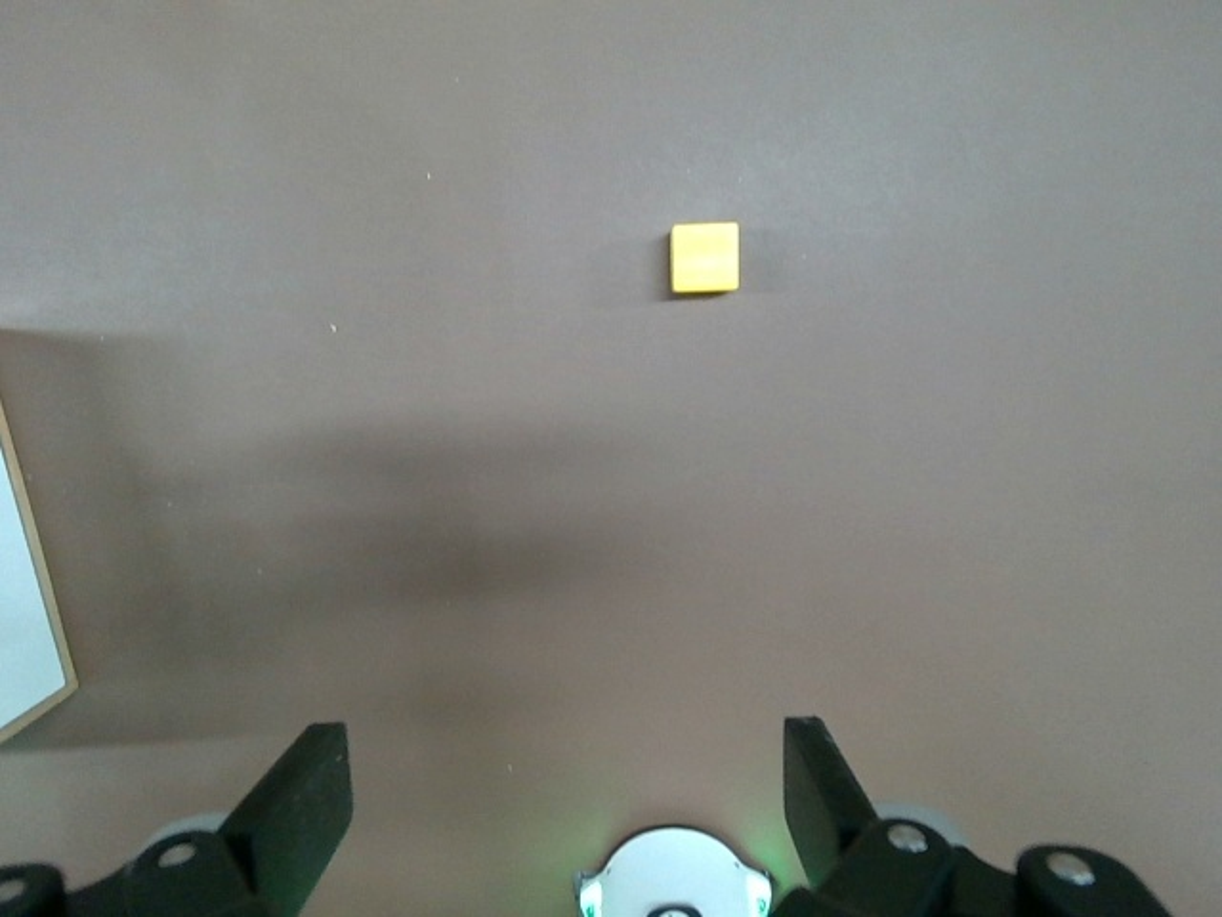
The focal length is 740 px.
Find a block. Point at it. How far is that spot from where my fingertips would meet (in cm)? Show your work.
Where the fingertips would meet: pixel (566, 730), depth ≈ 16.4 cm
Block: pixel (701, 249), depth ≈ 56.1 cm
Forward = object depth - fingertip depth = 56.1 - 16.4 = 39.7 cm
Right of the fingertips ≈ 7.6 cm
Down from the fingertips ≈ -22.1 cm
Distance = sqrt(forward^2 + right^2 + down^2) = sqrt(39.7^2 + 7.6^2 + (-22.1)^2) = 46.1 cm
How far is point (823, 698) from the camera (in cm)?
68.3
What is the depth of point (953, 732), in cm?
68.5
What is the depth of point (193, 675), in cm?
70.6
